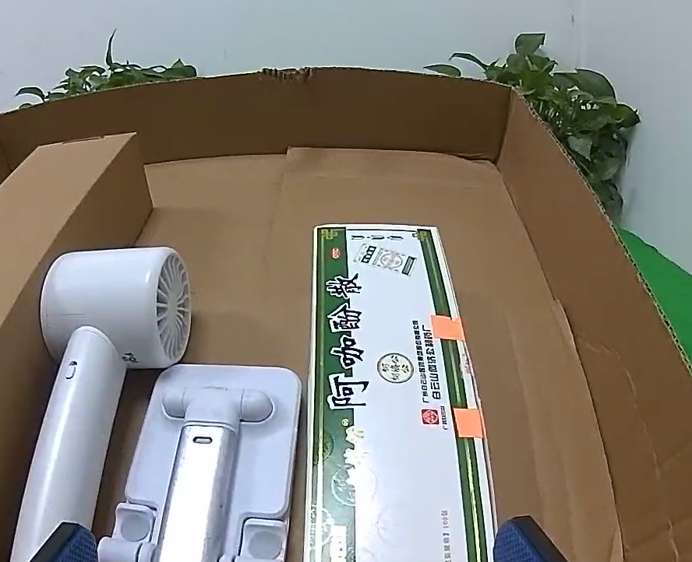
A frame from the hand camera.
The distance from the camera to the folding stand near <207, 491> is 5.7 in.
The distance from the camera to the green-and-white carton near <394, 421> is 6.1 in.
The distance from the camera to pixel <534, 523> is 3.7 in.
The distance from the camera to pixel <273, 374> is 7.4 in.
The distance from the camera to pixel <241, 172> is 13.6 in.
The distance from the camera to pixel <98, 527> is 5.7 in.
